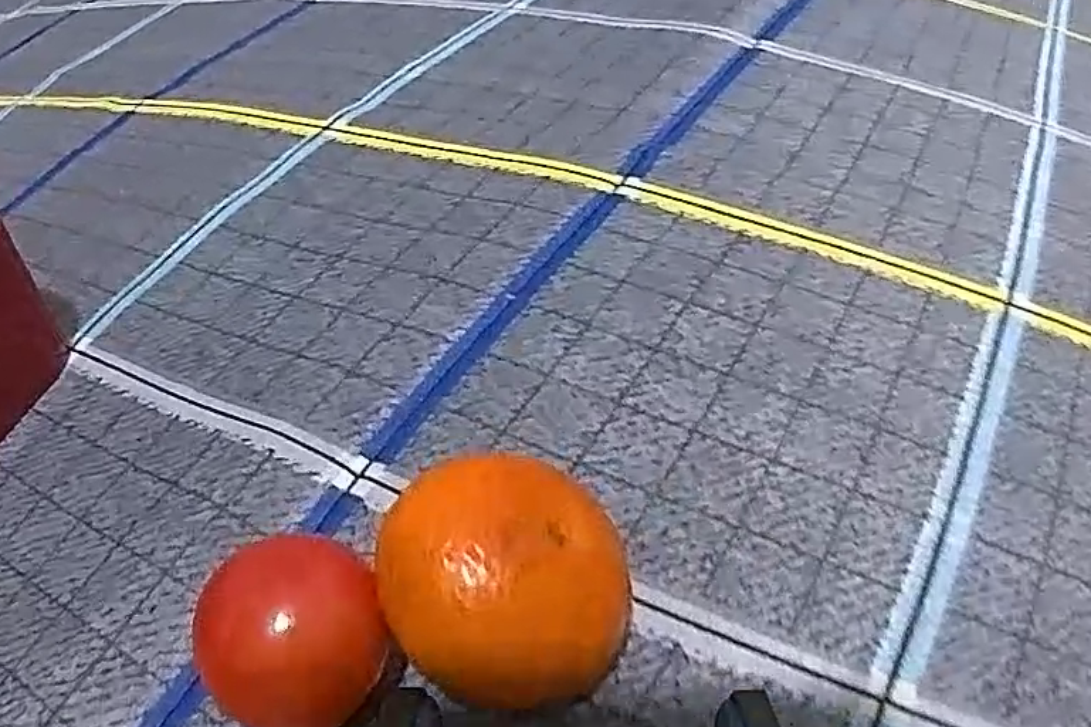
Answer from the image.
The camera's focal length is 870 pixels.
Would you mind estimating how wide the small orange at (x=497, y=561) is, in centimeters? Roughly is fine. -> 4 cm.
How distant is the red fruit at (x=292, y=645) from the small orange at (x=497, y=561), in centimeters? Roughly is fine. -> 3 cm.
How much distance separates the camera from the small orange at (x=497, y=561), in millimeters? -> 114 mm.
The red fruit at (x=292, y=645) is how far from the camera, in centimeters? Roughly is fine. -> 11 cm.
